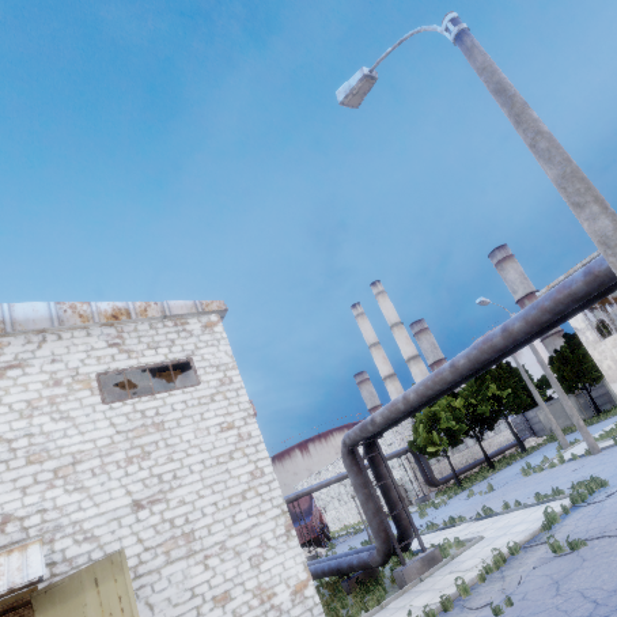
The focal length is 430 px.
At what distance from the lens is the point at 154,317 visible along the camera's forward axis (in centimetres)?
1508

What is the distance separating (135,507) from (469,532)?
1322cm

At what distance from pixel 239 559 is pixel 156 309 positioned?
8.29 metres

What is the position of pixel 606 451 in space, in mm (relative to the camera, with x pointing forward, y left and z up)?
(20915, -15658, -7568)

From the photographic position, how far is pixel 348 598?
15.8 metres

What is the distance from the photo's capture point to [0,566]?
9809 millimetres

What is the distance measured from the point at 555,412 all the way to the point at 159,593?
4833 centimetres

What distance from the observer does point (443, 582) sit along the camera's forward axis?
12132 millimetres

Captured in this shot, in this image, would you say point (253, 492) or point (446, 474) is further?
point (446, 474)

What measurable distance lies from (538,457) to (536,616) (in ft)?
98.7

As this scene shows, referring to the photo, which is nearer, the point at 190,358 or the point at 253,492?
the point at 253,492

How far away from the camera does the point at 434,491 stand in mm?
41955

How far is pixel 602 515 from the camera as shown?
11198 millimetres

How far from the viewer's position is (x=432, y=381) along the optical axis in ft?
38.0

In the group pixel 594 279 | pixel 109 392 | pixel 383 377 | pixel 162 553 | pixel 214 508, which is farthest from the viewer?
pixel 383 377

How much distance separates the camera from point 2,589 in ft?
29.3

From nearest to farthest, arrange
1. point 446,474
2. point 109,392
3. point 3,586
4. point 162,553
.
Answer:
point 3,586
point 162,553
point 109,392
point 446,474

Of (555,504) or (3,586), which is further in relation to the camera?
(555,504)

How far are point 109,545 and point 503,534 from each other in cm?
1243

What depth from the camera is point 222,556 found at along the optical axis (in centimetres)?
1207

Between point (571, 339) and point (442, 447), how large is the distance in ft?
82.2

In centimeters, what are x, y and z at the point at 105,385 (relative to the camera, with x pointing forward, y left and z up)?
(1802, 796, -315)

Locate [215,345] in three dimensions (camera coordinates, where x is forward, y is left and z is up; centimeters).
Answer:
(1568, 319, -140)
